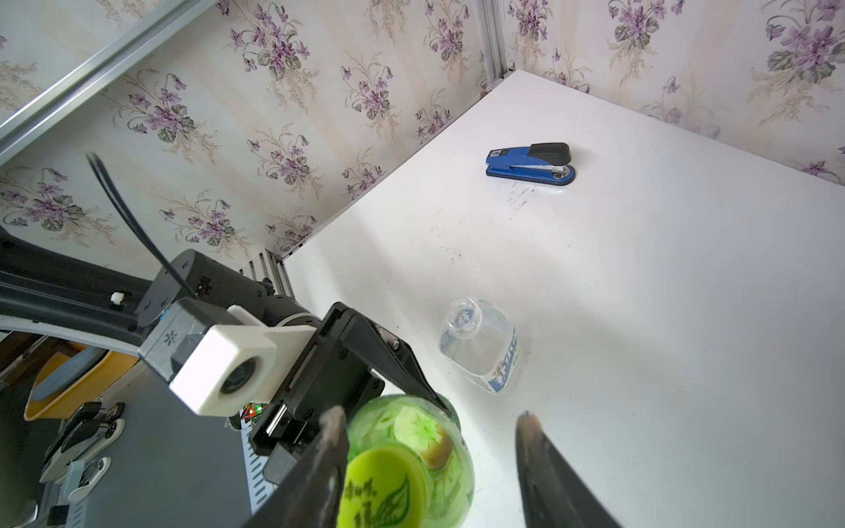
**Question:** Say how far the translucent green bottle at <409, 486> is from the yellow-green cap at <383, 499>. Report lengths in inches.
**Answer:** 0.3 inches

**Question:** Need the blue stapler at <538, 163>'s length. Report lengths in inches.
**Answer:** 5.5 inches

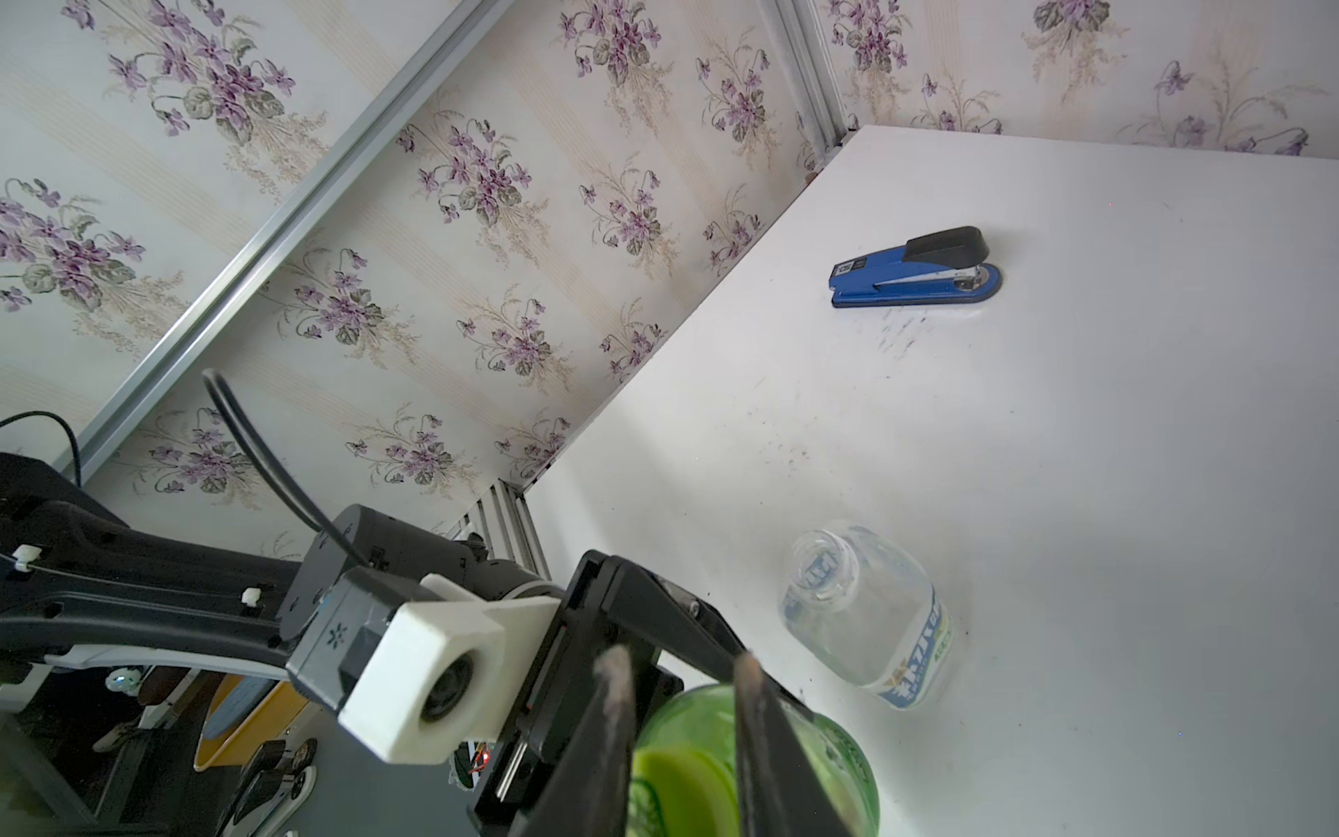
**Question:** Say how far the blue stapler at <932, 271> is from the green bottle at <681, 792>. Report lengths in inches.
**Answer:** 18.3 inches

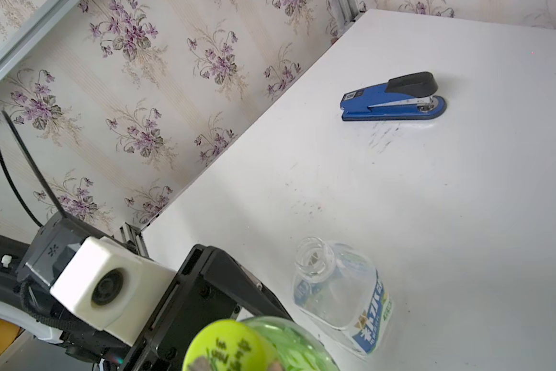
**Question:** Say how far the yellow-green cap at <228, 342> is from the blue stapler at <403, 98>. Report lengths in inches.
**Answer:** 19.7 inches

